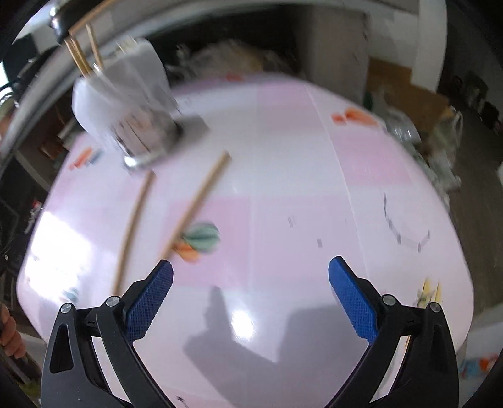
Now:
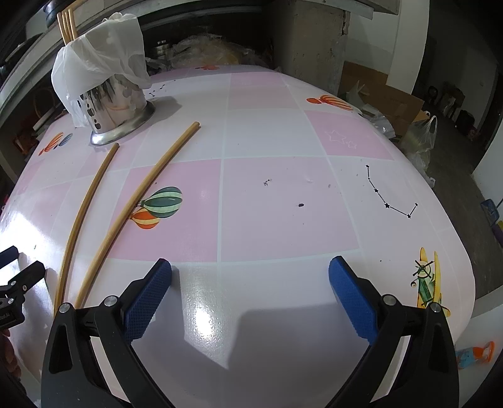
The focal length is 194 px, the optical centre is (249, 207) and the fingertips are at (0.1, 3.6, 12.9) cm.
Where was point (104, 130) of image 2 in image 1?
[135, 154]
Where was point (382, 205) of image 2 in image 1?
[394, 237]
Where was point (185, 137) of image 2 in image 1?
[217, 168]
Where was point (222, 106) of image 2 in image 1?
[250, 130]
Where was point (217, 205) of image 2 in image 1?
[248, 243]
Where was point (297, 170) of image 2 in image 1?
[319, 206]
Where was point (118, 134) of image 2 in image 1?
[151, 158]
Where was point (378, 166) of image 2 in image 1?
[395, 194]
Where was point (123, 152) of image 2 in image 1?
[158, 181]
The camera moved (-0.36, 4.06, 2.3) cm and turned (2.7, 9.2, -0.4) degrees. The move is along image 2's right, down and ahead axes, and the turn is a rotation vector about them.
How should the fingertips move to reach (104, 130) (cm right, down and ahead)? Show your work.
Match in image 1: (135, 154)
Lens distortion: too large to triangulate
Depth ≈ 19.7 cm
Right of the camera ≈ -20.2 cm
Down from the camera ≈ -10.7 cm
From the fingertips = (right, down, depth) - fingertips = (-20.2, -10.7, 19.7) - (0.1, 3.6, 12.9) = (-20.3, -14.3, 6.8) cm
Between the fingers? no
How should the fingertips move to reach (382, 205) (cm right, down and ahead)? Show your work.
Match in image 1: (394, 237)
Lens distortion: too large to triangulate
Depth ≈ 14.0 cm
Right of the camera ≈ 11.6 cm
Down from the camera ≈ -0.2 cm
From the fingertips = (right, down, depth) - fingertips = (11.6, -0.2, 14.0) - (0.1, 3.6, 12.9) = (11.5, -3.8, 1.1) cm
Between the fingers? no
